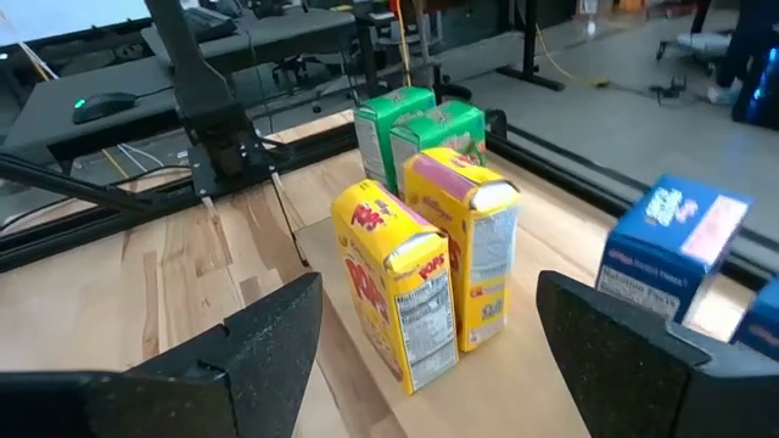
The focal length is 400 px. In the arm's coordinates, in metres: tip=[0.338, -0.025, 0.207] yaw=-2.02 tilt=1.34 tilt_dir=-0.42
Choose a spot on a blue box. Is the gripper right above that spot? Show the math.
Blue box: at (670, 241)
Going straight down, the gripper lands: below the image
Error right in the image ≈ 0.108 m
Error up in the image ≈ 0.066 m
Image right, in the arm's axes = (cos(yaw), sin(yaw)) = (cos(-2.02), sin(-2.02)) = (-0.434, -0.901)
Image up, in the arm's axes = (-sin(yaw), cos(yaw)) = (0.901, -0.434)
Move = error right × image right + error up × image up = 0.108 × (-0.434, -0.901) + 0.066 × (0.901, -0.434) = (0.013, -0.126) m
Target = tip + move = (0.338, -0.025) + (0.013, -0.126) = (0.351, -0.151) m
Distance to move = √(0.013² + (-0.126)²) = 0.127 m
Lined up (within 0.02 m)? 0.127 ≥ 0.02, so no
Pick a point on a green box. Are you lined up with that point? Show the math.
Green box: at (404, 104)
Going straight down, the gripper lands: below the image
Error right in the image ≈ -0.013 m
Error up in the image ≈ 0.287 m
Image right, in the arm's axes = (cos(yaw), sin(yaw)) = (cos(-2.02), sin(-2.02)) = (-0.434, -0.901)
Image up, in the arm's axes = (-sin(yaw), cos(yaw)) = (0.901, -0.434)
Move = error right × image right + error up × image up = -0.013 × (-0.434, -0.901) + 0.287 × (0.901, -0.434) = (0.264, -0.113) m
Target = tip + move = (0.338, -0.025) + (0.264, -0.113) = (0.602, -0.138) m
Distance to move = √(0.264² + (-0.113)²) = 0.287 m
Lined up (within 0.02 m)? 0.287 ≥ 0.02, so no
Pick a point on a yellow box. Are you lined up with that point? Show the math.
Yellow box: at (393, 247)
Going straight down, the gripper lands: below the image
Error right in the image ≈ -0.020 m
Error up in the image ≈ 0.079 m
Image right, in the arm's axes = (cos(yaw), sin(yaw)) = (cos(-2.02), sin(-2.02)) = (-0.434, -0.901)
Image up, in the arm's axes = (-sin(yaw), cos(yaw)) = (0.901, -0.434)
Move = error right × image right + error up × image up = -0.020 × (-0.434, -0.901) + 0.079 × (0.901, -0.434) = (0.080, -0.016) m
Target = tip + move = (0.338, -0.025) + (0.080, -0.016) = (0.418, -0.041) m
Distance to move = √(0.080² + (-0.016)²) = 0.082 m
Lined up (within 0.02 m)? 0.082 ≥ 0.02, so no
